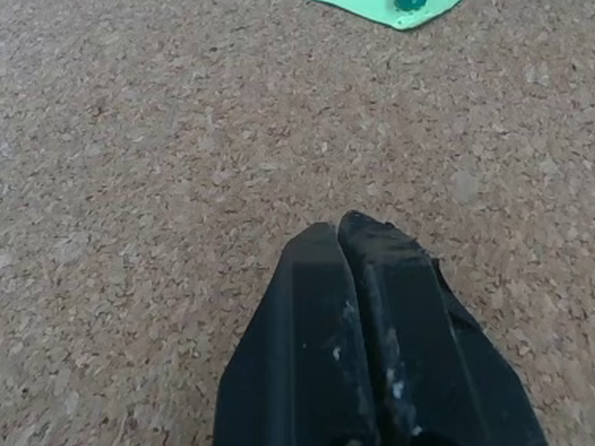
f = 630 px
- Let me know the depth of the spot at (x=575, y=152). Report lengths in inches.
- 4.6 inches
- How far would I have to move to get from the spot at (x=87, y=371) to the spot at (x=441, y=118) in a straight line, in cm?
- 8.1 centimetres
